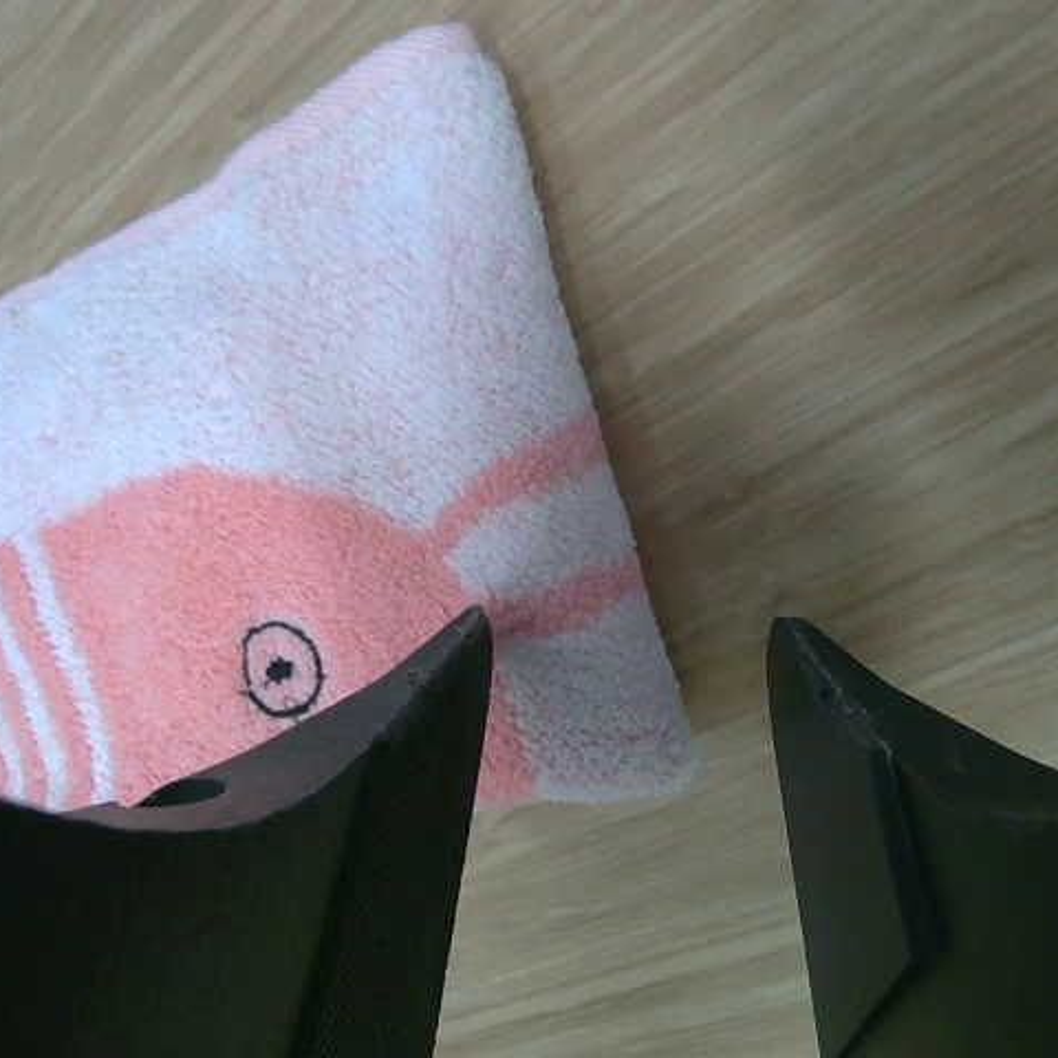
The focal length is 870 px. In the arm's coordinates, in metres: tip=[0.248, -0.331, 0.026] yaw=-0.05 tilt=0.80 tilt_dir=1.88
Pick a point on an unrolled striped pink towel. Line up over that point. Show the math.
Unrolled striped pink towel: at (285, 428)
Where the gripper would land: (637, 639)
Error right in the image ≈ -0.069 m
Error up in the image ≈ 0.036 m
Image right, in the arm's axes = (cos(yaw), sin(yaw)) = (cos(-0.05), sin(-0.05)) = (0.999, -0.050)
Image up, in the arm's axes = (-sin(yaw), cos(yaw)) = (0.050, 0.999)
Move = error right × image right + error up × image up = -0.069 × (0.999, -0.050) + 0.036 × (0.050, 0.999) = (-0.067, 0.039) m
Goal = tip + move = (0.248, -0.331) + (-0.067, 0.039) = (0.181, -0.292) m
Distance to move = √((-0.067)² + 0.039²) = 0.078 m
Lined up before moving (within 0.02 m)? 0.078 ≥ 0.02, so no
